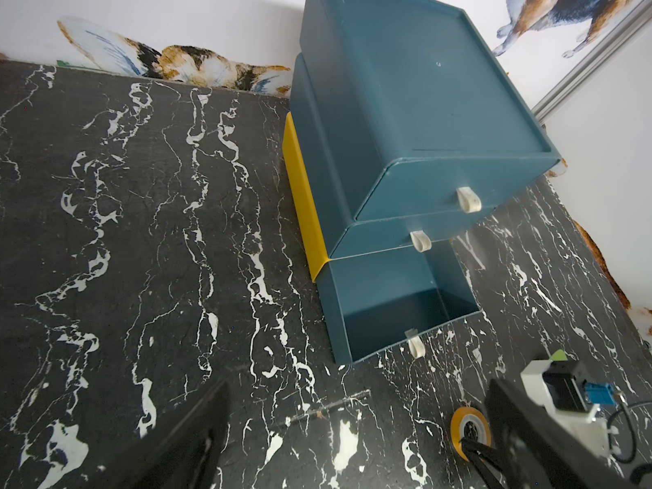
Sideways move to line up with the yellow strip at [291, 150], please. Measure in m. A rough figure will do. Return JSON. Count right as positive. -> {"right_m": -0.09}
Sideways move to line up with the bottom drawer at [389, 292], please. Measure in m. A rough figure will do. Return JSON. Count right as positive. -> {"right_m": 0.04}
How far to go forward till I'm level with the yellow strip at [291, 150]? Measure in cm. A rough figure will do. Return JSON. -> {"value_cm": 30}
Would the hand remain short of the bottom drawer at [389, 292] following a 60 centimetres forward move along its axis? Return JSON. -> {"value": false}
